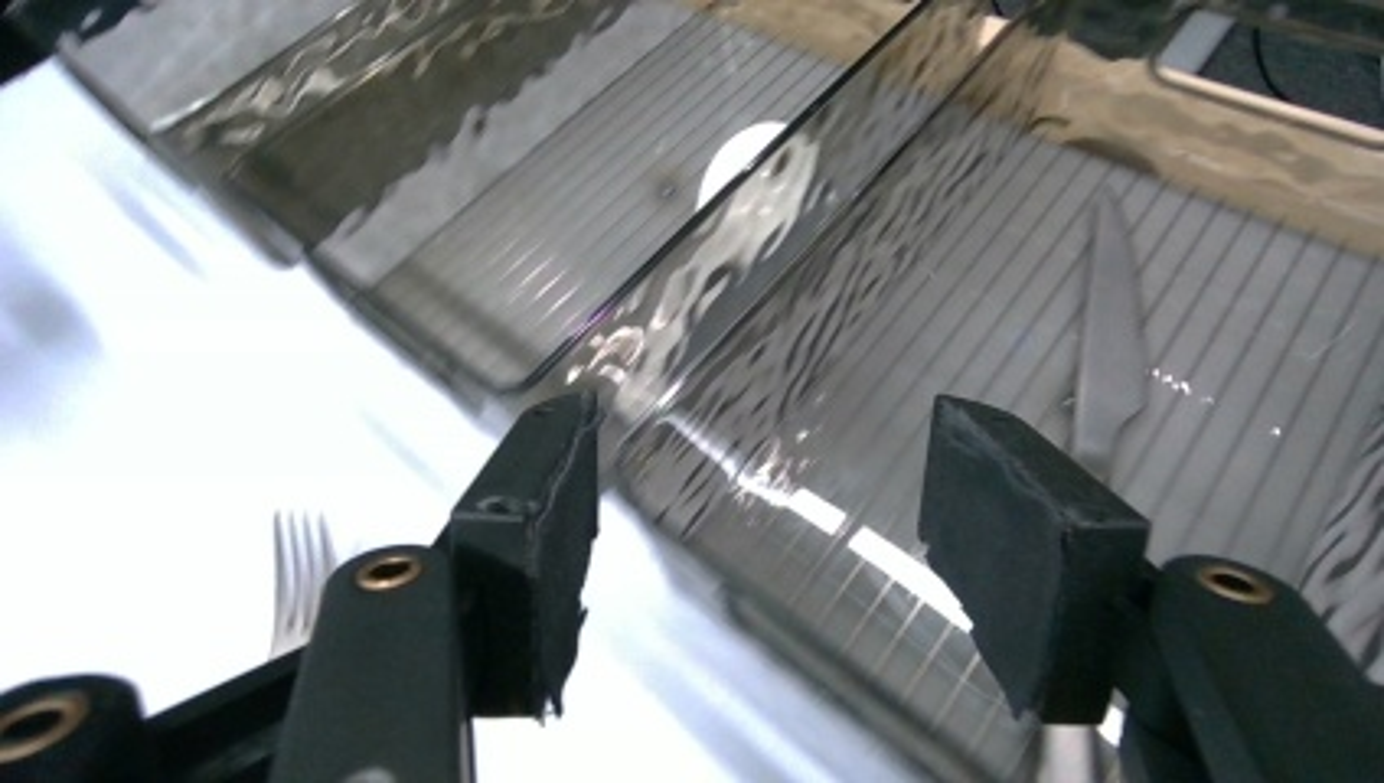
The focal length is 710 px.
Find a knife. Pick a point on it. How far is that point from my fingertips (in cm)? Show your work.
Where the fingertips would meet: at (747, 433), depth ≈ 11.2 cm
Knife: at (1114, 327), depth ≈ 24.7 cm
Ahead = object depth − fingertip depth = 24.7 − 11.2 = 13.5 cm
Right of the fingertips ≈ 13.9 cm
Down from the fingertips ≈ -2.9 cm
Distance = √(ahead² + right² + down²) = √(13.5² + 13.9² + (-2.9)²) = 19.6 cm
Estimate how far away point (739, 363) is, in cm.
19.2
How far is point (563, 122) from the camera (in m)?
0.342
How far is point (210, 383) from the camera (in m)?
0.292
